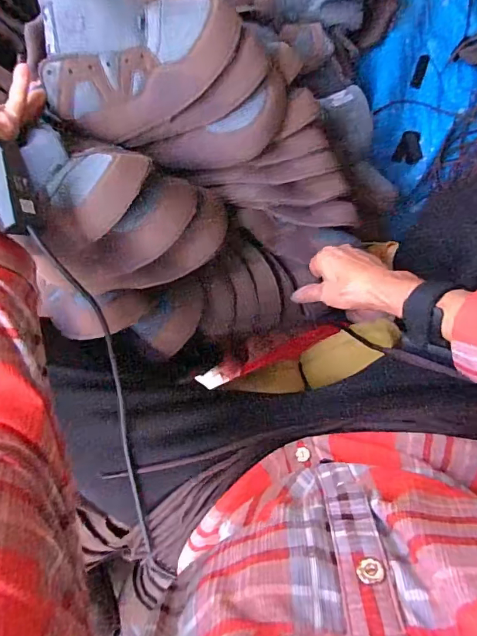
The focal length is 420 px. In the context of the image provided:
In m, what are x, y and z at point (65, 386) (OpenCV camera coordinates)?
(-0.159, 0.063, 0.386)

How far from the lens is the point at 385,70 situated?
0.716 meters

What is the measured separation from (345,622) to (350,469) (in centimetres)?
14.2

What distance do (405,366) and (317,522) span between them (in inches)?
9.81

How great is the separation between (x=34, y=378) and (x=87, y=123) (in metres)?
0.275

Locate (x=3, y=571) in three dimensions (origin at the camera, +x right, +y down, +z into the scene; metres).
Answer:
(-0.100, 0.108, 0.180)

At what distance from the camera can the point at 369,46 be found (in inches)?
27.18

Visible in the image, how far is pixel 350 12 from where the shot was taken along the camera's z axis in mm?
647

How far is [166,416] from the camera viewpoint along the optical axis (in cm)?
43.6

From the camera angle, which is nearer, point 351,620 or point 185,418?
point 351,620

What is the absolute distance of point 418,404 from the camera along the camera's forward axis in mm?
429

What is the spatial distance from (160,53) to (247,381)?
0.342 m

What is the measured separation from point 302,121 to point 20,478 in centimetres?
43.1

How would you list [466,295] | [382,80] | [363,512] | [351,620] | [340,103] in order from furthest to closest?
1. [382,80]
2. [340,103]
3. [466,295]
4. [363,512]
5. [351,620]

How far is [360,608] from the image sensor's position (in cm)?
19.1

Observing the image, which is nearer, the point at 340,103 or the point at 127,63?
the point at 127,63

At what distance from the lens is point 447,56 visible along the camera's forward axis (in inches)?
28.72

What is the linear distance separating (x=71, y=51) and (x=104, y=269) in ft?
0.684

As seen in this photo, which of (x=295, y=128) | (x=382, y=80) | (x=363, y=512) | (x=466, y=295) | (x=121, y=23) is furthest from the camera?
(x=382, y=80)

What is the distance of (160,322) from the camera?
0.441 meters

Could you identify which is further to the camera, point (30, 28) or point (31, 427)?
point (30, 28)

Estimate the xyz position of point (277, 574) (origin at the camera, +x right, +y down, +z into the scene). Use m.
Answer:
(0.019, 0.123, 0.201)

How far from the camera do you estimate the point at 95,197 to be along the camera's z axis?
1.147ft
